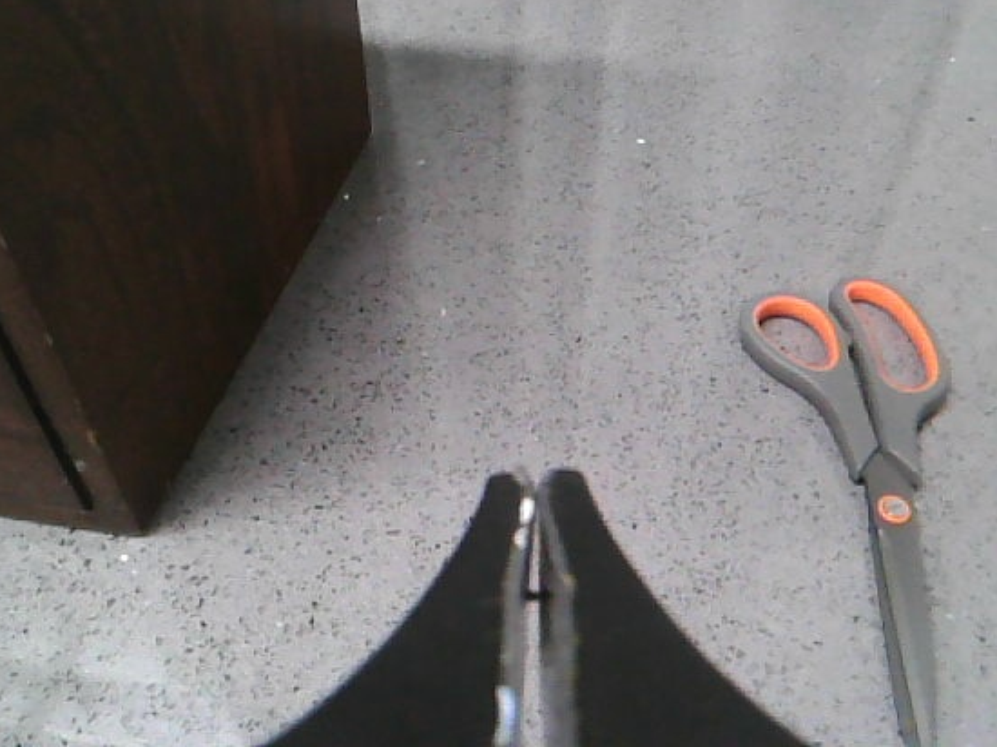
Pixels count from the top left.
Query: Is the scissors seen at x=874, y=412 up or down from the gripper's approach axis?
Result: It's down in the gripper's frame.
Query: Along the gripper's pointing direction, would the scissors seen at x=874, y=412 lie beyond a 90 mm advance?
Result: Yes
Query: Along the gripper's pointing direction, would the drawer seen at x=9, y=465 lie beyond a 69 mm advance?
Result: Yes
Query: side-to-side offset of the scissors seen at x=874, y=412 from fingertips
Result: It's 0.126 m to the right.
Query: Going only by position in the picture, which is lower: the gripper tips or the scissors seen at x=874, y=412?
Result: In the picture, the gripper tips appear lower than the scissors seen at x=874, y=412.
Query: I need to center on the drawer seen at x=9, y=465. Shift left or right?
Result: I'm going with left.
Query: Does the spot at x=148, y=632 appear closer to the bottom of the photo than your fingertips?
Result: Yes.
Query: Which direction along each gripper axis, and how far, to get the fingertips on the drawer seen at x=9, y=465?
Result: The gripper should go 0.159 m to the left, 0.072 m down and 0.138 m forward.
